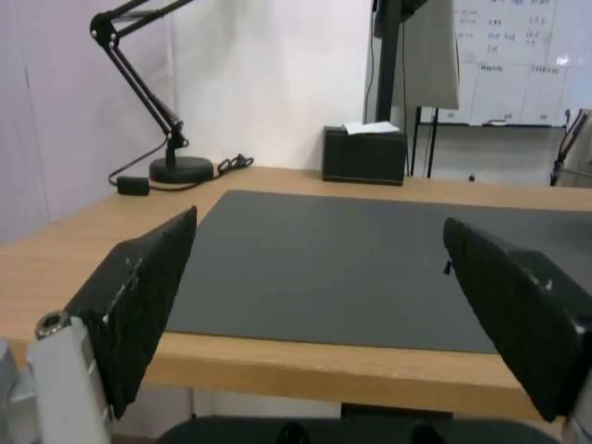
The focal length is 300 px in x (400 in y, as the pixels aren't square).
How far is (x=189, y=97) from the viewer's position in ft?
2.790

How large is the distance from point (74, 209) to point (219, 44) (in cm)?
59.0

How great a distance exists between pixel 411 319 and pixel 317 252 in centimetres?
14.7

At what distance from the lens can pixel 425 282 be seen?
1.181 ft

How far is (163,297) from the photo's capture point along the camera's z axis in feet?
0.315

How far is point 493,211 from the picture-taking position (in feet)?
1.979

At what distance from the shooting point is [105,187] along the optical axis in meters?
0.888

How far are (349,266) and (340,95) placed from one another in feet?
1.797

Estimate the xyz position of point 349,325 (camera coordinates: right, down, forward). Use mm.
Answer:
(51, 75, 291)

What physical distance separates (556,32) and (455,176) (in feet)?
3.706

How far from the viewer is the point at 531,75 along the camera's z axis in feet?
8.367

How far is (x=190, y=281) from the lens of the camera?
336mm

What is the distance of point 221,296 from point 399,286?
205 millimetres

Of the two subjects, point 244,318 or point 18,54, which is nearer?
point 244,318

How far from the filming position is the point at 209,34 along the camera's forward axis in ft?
2.668

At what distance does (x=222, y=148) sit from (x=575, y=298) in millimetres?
871

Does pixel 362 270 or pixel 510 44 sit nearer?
pixel 362 270

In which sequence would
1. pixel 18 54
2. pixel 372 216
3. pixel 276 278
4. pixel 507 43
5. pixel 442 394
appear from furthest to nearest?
pixel 507 43 > pixel 18 54 > pixel 372 216 > pixel 276 278 > pixel 442 394

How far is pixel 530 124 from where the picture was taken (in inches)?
103.13

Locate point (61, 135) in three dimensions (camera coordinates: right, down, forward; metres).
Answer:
(-0.692, -0.191, 0.856)

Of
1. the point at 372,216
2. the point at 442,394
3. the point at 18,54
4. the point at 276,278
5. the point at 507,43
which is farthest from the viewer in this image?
the point at 507,43

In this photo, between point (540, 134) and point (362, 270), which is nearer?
point (362, 270)

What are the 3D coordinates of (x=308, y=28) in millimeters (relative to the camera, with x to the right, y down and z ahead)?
(30, -394, 800)
